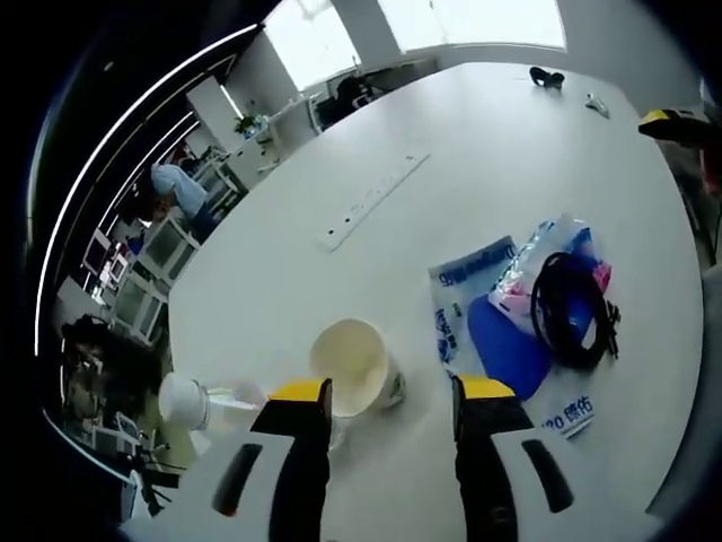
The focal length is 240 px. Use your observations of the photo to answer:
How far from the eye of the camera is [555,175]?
0.294m

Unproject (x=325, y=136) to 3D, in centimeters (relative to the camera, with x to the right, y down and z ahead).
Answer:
(-22.3, -54.0, 77.5)

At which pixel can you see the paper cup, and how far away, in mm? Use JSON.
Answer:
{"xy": [350, 364], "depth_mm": 196}

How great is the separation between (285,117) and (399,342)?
172.6 cm

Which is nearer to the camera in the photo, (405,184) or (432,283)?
(432,283)

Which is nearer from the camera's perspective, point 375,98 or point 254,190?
point 254,190

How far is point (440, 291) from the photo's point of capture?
0.813ft

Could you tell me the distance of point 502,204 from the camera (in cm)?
29.9

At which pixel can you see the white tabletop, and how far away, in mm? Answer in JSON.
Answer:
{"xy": [486, 169], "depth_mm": 352}

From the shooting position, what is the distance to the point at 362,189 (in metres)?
0.438

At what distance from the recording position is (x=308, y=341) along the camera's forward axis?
0.285 metres

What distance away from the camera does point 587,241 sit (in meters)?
0.187

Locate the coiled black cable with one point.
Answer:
[570, 311]

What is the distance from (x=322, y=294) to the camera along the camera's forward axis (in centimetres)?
32.2

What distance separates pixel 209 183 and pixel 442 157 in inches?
108.56

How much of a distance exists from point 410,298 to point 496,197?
7.94 inches

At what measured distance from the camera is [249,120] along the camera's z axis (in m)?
2.234

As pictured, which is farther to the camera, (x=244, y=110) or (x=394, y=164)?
(x=244, y=110)

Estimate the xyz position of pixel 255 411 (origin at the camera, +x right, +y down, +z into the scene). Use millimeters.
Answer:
(-84, 87, 122)

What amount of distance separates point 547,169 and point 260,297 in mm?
542

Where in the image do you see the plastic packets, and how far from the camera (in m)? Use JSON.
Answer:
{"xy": [498, 326], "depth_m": 0.205}

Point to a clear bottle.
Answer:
[199, 402]
